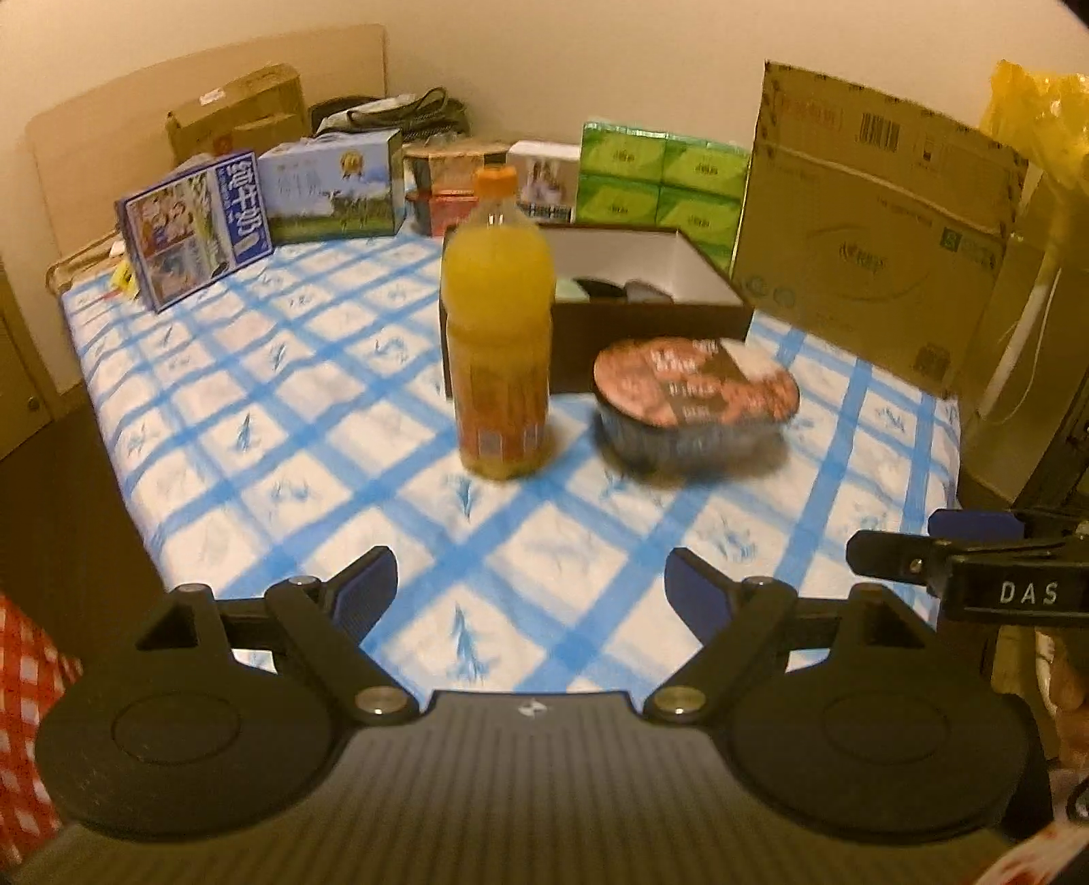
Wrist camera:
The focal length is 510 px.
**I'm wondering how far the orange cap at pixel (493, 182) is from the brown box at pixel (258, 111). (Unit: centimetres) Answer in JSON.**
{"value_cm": 137.8}

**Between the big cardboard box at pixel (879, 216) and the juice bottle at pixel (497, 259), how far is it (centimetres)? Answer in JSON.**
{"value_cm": 56.4}

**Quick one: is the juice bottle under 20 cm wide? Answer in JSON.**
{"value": true}

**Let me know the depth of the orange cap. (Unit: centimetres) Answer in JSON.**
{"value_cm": 32.0}

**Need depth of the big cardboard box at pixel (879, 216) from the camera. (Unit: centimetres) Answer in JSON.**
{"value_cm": 53.3}

